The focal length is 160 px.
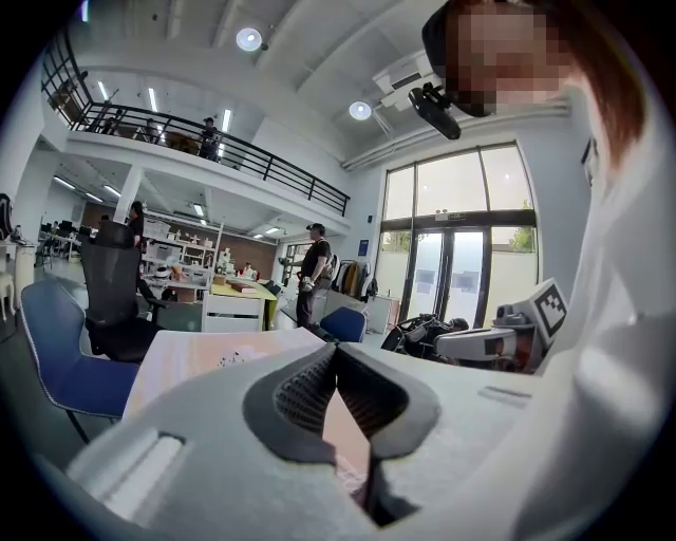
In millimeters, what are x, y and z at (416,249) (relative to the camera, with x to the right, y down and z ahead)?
(1849, -384, 3468)

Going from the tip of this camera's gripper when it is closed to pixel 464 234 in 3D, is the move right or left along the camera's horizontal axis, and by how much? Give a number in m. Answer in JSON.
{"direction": "right", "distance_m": 2.618}

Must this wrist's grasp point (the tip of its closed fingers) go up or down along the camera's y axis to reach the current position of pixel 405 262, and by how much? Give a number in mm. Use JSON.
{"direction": "up", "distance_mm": 145}

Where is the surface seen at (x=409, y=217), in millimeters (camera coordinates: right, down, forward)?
(1809, -1235, 3703)

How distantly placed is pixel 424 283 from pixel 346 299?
67.77 inches

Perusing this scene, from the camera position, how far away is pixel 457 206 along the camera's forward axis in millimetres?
2843

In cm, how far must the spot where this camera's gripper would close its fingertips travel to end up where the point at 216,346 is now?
62.6

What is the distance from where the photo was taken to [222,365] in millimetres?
386

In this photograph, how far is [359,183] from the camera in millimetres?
4776

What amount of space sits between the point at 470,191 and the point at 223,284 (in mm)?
4666

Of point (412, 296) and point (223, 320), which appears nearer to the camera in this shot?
point (223, 320)

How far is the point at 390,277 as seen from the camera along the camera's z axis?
12.594ft

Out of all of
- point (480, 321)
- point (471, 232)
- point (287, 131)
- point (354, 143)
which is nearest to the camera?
point (480, 321)

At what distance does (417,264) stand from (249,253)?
6.833 m

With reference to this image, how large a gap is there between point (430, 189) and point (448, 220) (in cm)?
99.5

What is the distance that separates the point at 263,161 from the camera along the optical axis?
10.697ft

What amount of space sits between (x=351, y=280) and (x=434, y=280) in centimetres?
186.9

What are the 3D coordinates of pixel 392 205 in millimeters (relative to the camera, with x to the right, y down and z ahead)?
(1538, -1693, 4143)

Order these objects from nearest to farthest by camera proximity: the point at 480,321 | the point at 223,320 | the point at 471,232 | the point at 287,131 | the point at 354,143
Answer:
1. the point at 223,320
2. the point at 480,321
3. the point at 471,232
4. the point at 287,131
5. the point at 354,143

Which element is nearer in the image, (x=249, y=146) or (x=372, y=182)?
(x=249, y=146)

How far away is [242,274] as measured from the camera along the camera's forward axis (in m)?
5.319

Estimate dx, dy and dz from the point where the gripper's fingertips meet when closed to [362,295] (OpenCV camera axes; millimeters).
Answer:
(567, 591, 3377)

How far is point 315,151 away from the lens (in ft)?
13.715

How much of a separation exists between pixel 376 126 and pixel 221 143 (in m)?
4.239

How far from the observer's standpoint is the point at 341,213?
4888 millimetres

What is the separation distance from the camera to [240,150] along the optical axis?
2872 millimetres
